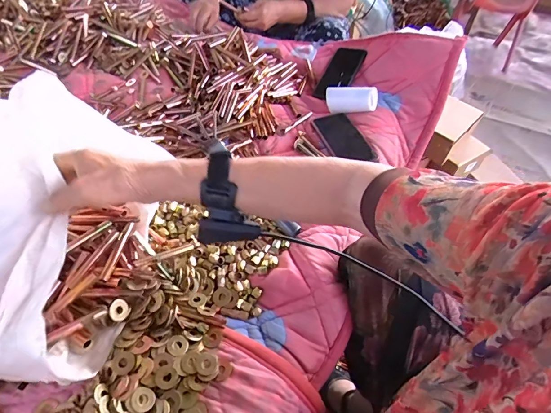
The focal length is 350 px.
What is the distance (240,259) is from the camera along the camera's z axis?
0.512 m

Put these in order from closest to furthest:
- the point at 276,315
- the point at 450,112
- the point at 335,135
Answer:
1. the point at 276,315
2. the point at 335,135
3. the point at 450,112

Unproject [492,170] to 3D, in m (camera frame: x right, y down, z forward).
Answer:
(0.739, -0.121, 1.200)

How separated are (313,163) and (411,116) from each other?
46.3 centimetres

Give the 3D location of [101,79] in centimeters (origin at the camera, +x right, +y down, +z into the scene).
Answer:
(-38.8, -28.5, 78.8)

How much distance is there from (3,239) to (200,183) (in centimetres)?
20.3

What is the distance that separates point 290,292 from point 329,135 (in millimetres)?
322

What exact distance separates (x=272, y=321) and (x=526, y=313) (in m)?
0.320

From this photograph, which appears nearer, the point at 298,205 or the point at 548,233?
the point at 548,233

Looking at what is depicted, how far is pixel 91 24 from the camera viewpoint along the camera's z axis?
0.868m

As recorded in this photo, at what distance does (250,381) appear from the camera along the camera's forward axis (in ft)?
1.358

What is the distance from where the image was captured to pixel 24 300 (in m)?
0.337

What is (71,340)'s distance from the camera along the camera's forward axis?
0.408 m

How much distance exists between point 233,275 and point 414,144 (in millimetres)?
457

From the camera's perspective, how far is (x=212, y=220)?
39.1cm

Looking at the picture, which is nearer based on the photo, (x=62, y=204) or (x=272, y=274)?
(x=62, y=204)

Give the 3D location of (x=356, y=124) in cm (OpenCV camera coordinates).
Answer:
(16.1, -16.3, 69.9)

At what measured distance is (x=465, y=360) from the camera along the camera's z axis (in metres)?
0.253

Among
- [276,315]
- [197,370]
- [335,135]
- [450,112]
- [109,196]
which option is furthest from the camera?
[450,112]

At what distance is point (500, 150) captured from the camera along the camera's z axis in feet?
4.234

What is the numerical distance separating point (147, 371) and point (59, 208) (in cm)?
20.6

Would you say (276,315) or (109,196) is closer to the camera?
(109,196)

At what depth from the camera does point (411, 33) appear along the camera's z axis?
75.6 centimetres
